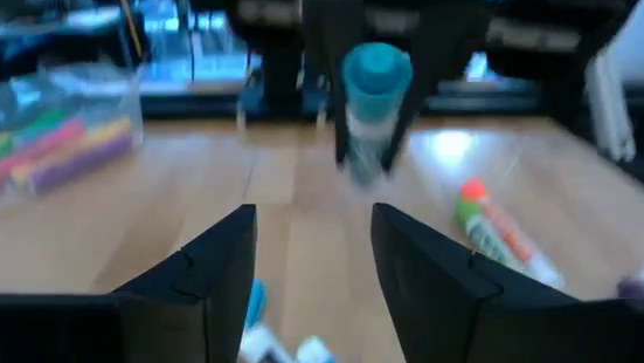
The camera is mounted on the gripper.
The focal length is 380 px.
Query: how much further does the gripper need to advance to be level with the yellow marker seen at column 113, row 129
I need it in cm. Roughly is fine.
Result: 33
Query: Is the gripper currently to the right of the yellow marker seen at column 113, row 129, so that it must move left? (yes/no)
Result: yes
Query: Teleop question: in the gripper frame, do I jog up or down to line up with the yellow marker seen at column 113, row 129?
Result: down
